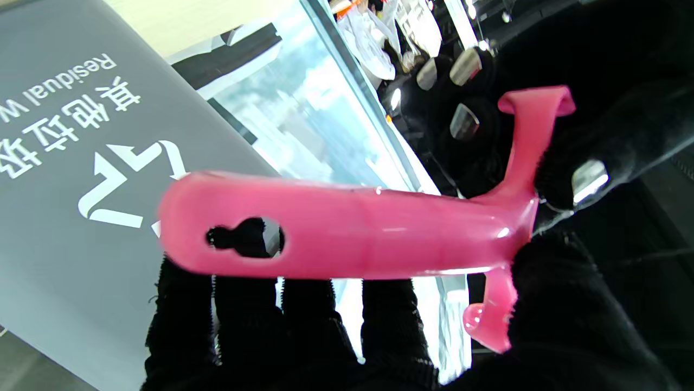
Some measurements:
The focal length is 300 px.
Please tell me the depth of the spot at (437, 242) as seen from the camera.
7.8 centimeters.

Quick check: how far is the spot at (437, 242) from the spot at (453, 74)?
7.3 centimeters.

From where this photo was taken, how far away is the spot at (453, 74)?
11.5 centimeters.

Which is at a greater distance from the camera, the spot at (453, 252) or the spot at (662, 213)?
The spot at (662, 213).

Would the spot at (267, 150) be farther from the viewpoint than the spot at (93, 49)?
Yes.

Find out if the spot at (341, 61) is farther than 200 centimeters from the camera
No.

